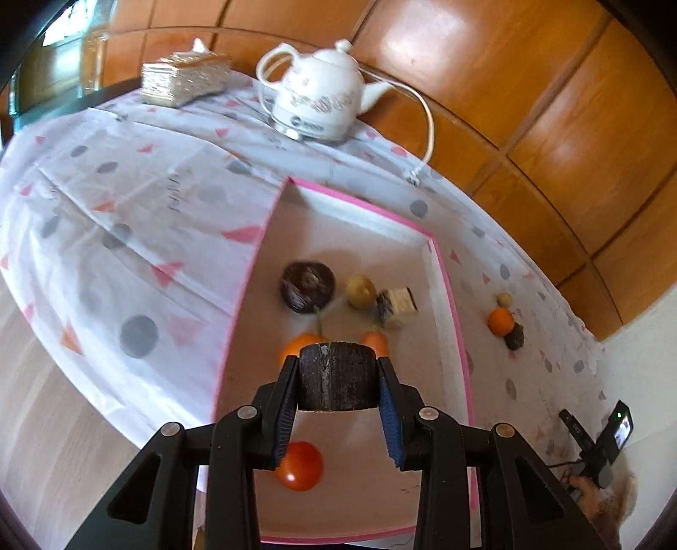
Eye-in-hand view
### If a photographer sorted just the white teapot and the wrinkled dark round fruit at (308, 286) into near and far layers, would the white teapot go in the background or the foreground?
the background

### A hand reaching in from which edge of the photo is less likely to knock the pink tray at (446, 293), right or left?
left

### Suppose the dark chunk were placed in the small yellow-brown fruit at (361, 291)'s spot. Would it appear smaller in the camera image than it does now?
yes

